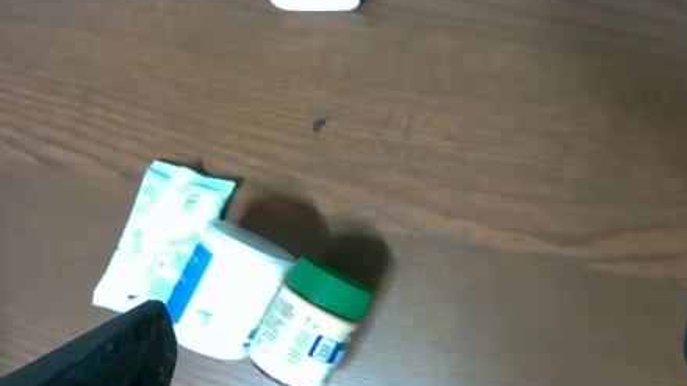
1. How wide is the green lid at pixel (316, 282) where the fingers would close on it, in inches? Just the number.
1.1
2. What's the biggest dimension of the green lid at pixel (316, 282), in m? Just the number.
0.065
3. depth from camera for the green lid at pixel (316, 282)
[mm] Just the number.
377
